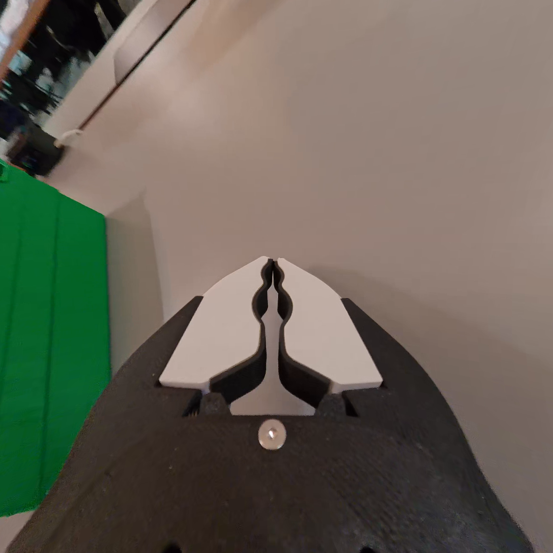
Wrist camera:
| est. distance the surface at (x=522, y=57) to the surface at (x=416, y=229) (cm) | 10.7 |
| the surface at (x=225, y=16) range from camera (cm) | 27.4 |
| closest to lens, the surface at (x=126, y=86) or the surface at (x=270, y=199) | surface at (x=270, y=199) |
